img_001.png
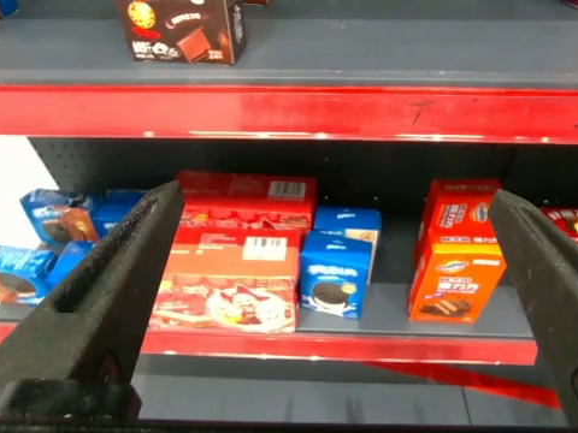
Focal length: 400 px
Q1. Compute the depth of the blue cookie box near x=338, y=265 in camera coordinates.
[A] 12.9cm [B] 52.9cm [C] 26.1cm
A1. B

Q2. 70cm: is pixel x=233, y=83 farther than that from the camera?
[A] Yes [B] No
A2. B

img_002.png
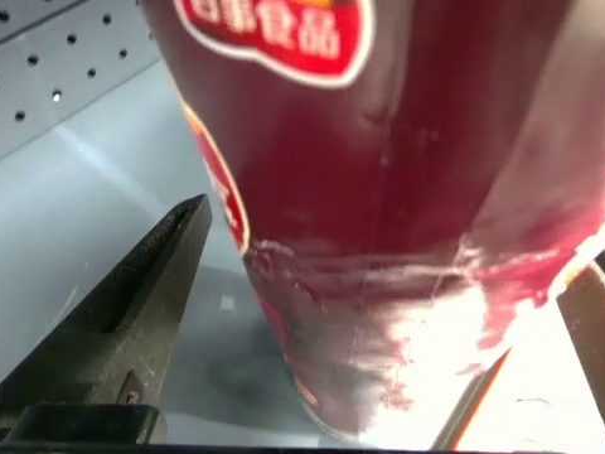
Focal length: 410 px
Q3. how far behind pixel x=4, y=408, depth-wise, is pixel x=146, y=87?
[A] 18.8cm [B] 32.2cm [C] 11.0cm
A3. A

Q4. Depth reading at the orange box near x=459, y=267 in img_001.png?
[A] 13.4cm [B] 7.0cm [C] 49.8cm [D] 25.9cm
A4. C

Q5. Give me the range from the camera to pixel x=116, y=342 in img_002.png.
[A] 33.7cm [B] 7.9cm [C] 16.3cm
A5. B

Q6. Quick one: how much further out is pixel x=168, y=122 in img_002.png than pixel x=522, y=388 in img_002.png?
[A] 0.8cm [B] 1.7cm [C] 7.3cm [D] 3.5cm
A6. C

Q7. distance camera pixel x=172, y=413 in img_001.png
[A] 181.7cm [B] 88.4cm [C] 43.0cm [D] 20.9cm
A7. B

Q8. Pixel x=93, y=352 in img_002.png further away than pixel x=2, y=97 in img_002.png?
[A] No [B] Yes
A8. A

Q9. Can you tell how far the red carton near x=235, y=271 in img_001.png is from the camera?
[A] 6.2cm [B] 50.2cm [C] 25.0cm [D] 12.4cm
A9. B

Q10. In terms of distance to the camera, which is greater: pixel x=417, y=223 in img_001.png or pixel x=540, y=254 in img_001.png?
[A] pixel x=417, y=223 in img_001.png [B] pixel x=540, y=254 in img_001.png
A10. A

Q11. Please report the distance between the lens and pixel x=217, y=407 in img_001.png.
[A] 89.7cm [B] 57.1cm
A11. A

